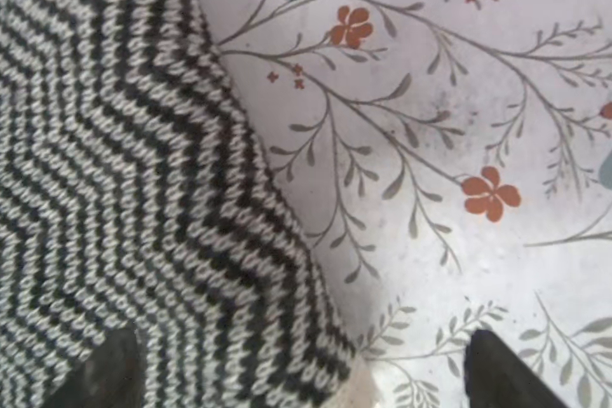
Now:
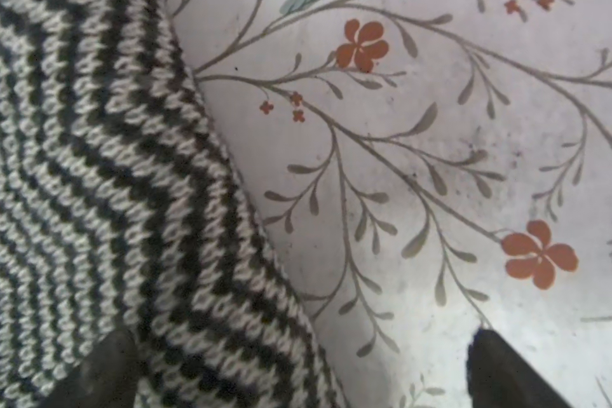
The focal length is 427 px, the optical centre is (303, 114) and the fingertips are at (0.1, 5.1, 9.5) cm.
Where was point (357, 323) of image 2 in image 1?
[345, 255]
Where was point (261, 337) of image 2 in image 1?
[272, 242]
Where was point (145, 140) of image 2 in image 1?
[184, 87]
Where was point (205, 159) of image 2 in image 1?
[229, 106]
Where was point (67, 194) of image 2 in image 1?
[119, 130]
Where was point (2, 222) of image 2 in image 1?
[55, 162]
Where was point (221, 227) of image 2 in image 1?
[242, 157]
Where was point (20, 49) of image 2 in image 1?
[84, 16]
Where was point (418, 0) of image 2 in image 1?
out of view
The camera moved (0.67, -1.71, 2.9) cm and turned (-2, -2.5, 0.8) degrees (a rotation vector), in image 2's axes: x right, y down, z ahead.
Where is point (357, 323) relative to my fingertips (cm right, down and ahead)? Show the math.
In image 1: (345, 255)
Lens distortion: small
Corrected for the turn = (345, 255) rotated by (2, 2.5, -0.8) degrees = (365, 239)
Shift in y = 239 - 323 = -84 px
Pixels from centre = 239 - 114 = 125 px
Depth = (focal length * move down - pixels from centre * move ahead) / shift = (427 * (-1.71) - 125 * 2.9) / (-84) = (-730.17 - 362.5) / (-84) = -1092.67 / (-84) = 13.0 cm
Right of the camera ~ 1.6 cm
Down from the camera ~ 6.0 cm
From the fingertips = (right, down, depth) - fingertips = (1.6, 6.0, 13.0) - (0.1, 5.1, 9.5) = (1.5, 0.9, 3.5) cm
Between the fingers? no
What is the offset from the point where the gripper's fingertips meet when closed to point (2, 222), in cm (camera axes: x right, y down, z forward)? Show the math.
In image 1: (55, 162)
Lens distortion: small
Corrected for the turn = (55, 162) rotated by (2, 2.5, -0.8) degrees = (81, 149)
Shift in x = 81 - 2 = 79 px
Pixels from centre = 81 - 303 = -222 px
Depth = (focal length * move right - pixels from centre * move ahead) / shift = (427 * 0.67 - (-222) * 2.9) / 79 = (286.09 - (-643.8)) / 79 = 929.89 / 79 = 11.8 cm
Right of the camera ~ -8.4 cm
Down from the camera ~ 2.8 cm
From the fingertips = (right, down, depth) - fingertips = (-8.4, 2.8, 11.8) - (0.1, 5.1, 9.5) = (-8.5, -2.3, 2.3) cm
Between the fingers? no
